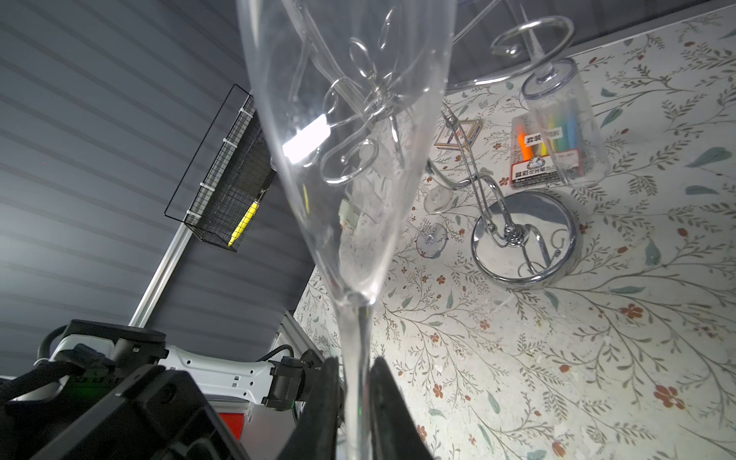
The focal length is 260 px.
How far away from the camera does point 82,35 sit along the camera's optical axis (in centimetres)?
53.4

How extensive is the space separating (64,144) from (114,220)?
16.9 centimetres

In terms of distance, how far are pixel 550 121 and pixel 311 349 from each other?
66.9cm

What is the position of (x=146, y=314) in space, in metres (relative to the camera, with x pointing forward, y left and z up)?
(0.646, 0.521, -0.211)

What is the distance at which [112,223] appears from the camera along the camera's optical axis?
0.60 meters

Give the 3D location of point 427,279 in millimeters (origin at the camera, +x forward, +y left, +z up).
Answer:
(505, -142, -102)

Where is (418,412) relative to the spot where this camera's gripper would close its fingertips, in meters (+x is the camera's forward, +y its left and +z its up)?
(0.324, -0.106, -0.236)

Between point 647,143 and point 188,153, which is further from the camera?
point 188,153

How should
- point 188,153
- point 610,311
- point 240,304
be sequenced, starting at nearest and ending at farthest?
1. point 610,311
2. point 188,153
3. point 240,304

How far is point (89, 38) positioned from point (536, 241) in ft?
3.03

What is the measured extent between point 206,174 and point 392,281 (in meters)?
0.54

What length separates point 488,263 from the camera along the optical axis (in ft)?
1.35

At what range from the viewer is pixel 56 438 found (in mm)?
101

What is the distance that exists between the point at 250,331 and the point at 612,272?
0.85 meters

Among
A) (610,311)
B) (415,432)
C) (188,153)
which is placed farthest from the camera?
(188,153)

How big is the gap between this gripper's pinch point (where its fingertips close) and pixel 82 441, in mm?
108

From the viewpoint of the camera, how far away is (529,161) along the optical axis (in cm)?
42.5

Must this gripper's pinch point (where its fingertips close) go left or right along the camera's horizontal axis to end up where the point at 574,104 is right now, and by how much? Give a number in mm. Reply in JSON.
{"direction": "right", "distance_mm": 218}

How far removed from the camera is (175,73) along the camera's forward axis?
0.62 metres

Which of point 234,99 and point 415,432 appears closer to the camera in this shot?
point 415,432

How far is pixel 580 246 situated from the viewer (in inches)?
13.60

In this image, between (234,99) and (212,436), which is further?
(234,99)

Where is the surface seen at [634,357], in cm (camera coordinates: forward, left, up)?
(27.4, -29.9, -13.3)

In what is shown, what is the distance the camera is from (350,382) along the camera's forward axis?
8.0 centimetres

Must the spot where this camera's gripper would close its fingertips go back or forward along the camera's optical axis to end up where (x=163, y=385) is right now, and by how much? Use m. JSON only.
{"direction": "forward", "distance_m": 0.027}

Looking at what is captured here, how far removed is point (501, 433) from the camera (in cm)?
33.1

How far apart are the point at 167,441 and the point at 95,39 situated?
0.78 metres
